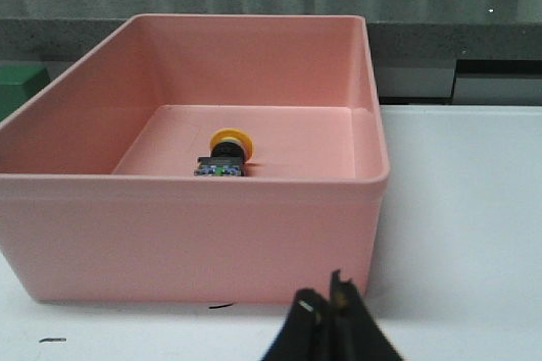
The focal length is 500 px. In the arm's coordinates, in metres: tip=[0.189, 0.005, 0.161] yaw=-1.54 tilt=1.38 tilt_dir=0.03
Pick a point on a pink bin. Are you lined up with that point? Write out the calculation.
Pink bin: pixel (190, 242)
Where the gripper would land, going straight down: below the picture
Offset right in the picture ~ -0.080 m
Offset up in the picture ~ 0.150 m
Picture right, in the arm's axes = (cos(yaw), sin(yaw)) = (cos(-1.54), sin(-1.54)) = (0.031, -1.000)
Picture up, in the arm's axes = (-sin(yaw), cos(yaw)) = (1.000, 0.031)
Move = offset right * picture right + offset up * picture up = -0.080 * (0.031, -1.000) + 0.150 * (1.000, 0.031) = (0.148, 0.085) m
Goal = tip + move = (0.189, 0.005) + (0.148, 0.085) = (0.337, 0.090) m
Distance to move = sqrt(0.148**2 + 0.085**2) = 0.171 m
Lined up (within 0.02 m)? 0.171 >= 0.02, so no
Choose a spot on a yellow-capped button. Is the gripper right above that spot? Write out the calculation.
Yellow-capped button: pixel (228, 152)
Where the gripper would land, going straight down: below the picture
Offset right in the picture ~ -0.083 m
Offset up in the picture ~ 0.296 m
Picture right, in the arm's axes = (cos(yaw), sin(yaw)) = (cos(-1.54), sin(-1.54)) = (0.031, -1.000)
Picture up, in the arm's axes = (-sin(yaw), cos(yaw)) = (1.000, 0.031)
Move = offset right * picture right + offset up * picture up = -0.083 * (0.031, -1.000) + 0.296 * (1.000, 0.031) = (0.293, 0.092) m
Goal = tip + move = (0.189, 0.005) + (0.293, 0.092) = (0.482, 0.097) m
Distance to move = sqrt(0.293**2 + 0.092**2) = 0.307 m
Lined up (within 0.02 m)? 0.307 >= 0.02, so no
